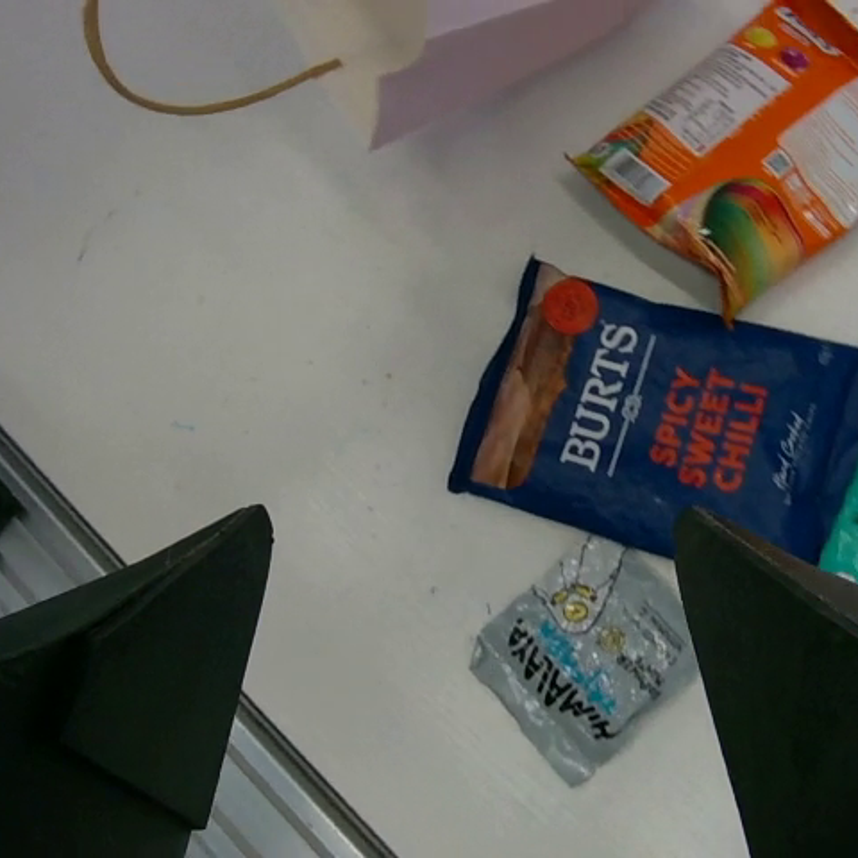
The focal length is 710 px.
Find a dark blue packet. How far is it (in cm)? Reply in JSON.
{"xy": [624, 412], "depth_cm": 36.5}
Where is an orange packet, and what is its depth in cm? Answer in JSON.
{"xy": [758, 159], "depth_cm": 35.0}
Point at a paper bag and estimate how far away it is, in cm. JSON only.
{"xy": [420, 58], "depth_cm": 28.3}
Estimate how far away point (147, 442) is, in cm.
42.7
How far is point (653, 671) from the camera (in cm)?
34.5
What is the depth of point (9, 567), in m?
0.426
